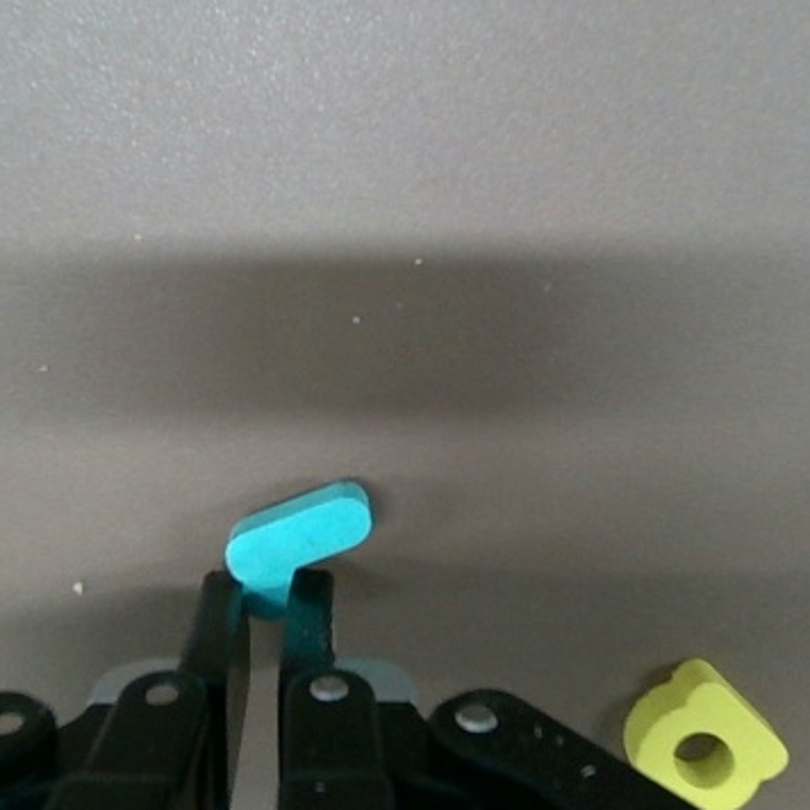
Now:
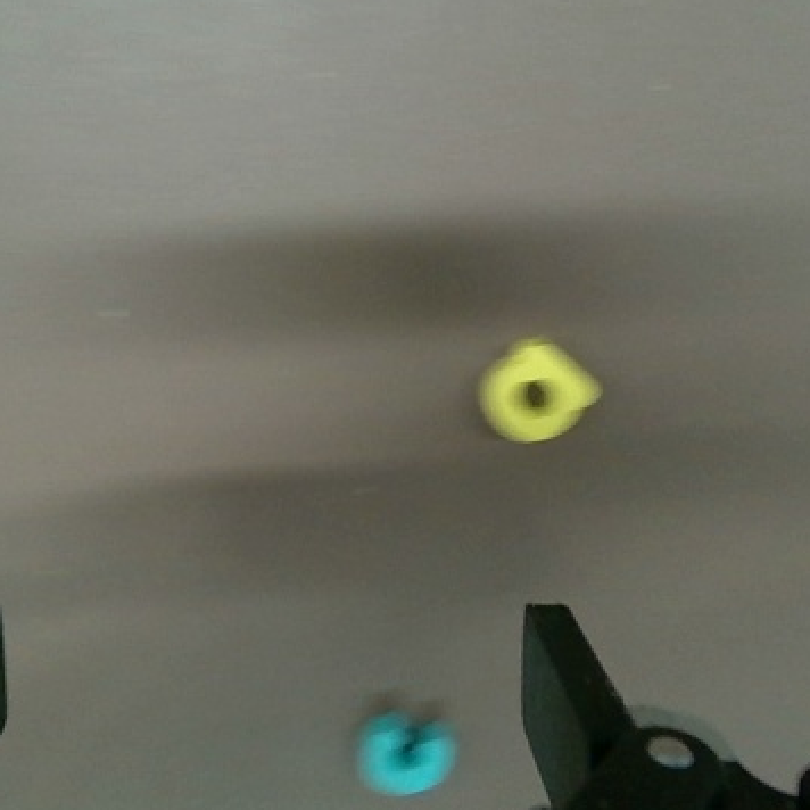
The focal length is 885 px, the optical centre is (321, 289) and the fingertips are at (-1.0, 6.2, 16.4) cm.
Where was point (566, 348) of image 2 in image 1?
[742, 689]
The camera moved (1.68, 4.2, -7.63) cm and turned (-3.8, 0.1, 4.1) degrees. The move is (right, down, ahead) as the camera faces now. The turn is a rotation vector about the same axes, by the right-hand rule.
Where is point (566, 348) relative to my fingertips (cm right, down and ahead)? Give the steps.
Same point in image 1: (742, 689)
Lens distortion: small
Without the rotation = (742, 689) rotated by (3.8, -0.1, -4.1) degrees = (754, 590)
Shift in y = 590 - 348 = 242 px
Pixels from centre = 590 - 289 = 301 px
Depth = (focal length * move down - pixels from centre * move ahead) / shift = (885 * 4.2 - 301 * (-7.63)) / 242 = (3717 - (-2296.63)) / 242 = 6013.63 / 242 = 24.8 cm
Right of the camera = (x - centre x) * depth / focal length = (566 - 321) * 24.8 / 885 = 6.9 cm
Down from the camera = (y - centre y) * depth / focal length = (348 - 289) * 24.8 / 885 = 1.7 cm
Offset = (right, down, depth) - fingertips = (6.9, 1.7, 24.8) - (-1.0, 6.2, 16.4) = (7.9, -4.5, 8.4) cm
Between the fingers? no
